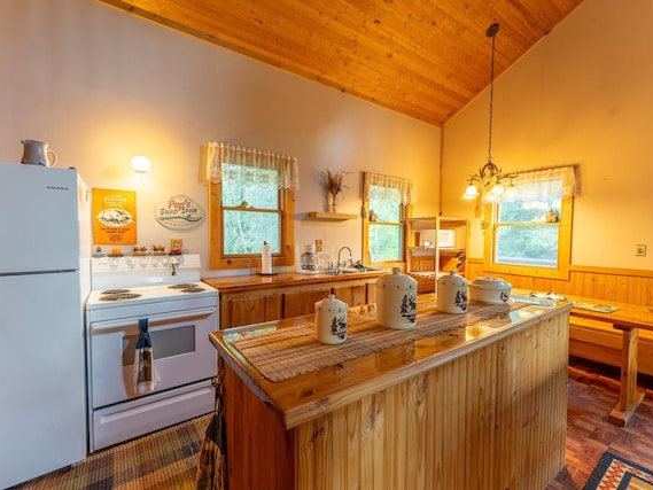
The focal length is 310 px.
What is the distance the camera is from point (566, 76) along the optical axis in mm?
3541

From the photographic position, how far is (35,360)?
63.8 inches

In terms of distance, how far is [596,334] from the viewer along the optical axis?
114 inches

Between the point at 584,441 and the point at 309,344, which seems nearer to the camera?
the point at 309,344

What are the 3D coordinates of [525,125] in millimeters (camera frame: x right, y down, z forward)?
(2526, -1516, 3876)

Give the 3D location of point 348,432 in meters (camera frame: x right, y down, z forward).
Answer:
(0.06, 0.47, 0.77)

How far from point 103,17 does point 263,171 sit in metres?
1.64

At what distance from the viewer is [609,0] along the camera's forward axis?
3.23 meters

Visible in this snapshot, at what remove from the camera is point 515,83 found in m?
3.94

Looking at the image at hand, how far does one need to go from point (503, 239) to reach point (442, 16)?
9.11ft

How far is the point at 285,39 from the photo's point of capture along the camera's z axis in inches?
116

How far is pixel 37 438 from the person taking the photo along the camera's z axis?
165cm

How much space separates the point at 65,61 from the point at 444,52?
141 inches

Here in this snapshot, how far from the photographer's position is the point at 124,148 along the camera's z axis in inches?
96.4

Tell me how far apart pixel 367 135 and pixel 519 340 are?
322 centimetres

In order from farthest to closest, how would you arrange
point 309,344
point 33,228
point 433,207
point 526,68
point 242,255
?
point 433,207, point 526,68, point 242,255, point 33,228, point 309,344

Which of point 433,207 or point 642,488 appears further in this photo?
point 433,207

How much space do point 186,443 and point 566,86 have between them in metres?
5.09

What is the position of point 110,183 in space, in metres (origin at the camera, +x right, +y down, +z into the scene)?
(-1.69, -0.48, 2.40)

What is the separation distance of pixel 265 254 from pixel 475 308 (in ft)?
6.68

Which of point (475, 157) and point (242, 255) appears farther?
point (475, 157)

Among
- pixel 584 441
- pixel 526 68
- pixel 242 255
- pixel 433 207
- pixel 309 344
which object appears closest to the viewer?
pixel 309 344

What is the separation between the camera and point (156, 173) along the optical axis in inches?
102
